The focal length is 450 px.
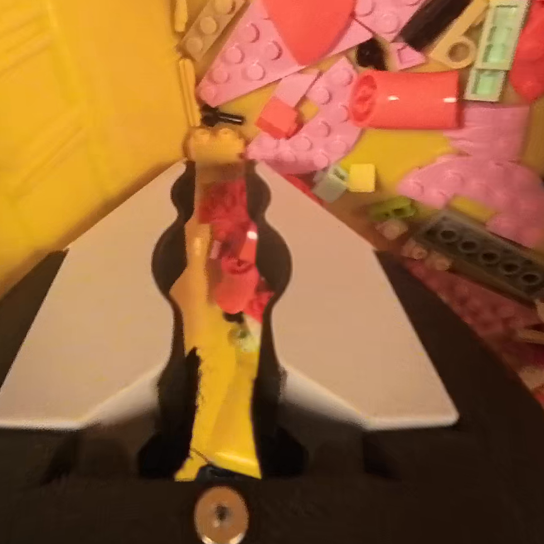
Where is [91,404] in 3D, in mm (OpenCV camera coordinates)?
(-27, 19, 66)

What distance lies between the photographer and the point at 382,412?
0.231 ft

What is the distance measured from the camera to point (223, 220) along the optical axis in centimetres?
17.1

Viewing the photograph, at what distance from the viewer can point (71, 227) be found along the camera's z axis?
10.6 cm

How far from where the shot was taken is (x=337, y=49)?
0.396 ft

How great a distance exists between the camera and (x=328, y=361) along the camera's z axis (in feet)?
0.251

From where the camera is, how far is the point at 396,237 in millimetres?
167

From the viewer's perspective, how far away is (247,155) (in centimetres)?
15.2

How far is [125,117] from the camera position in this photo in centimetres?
11.5

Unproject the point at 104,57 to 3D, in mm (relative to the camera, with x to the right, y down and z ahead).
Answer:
(-42, -53, 101)

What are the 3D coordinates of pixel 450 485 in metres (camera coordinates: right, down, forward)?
(0.022, 0.026, 0.064)

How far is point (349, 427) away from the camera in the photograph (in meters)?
0.070
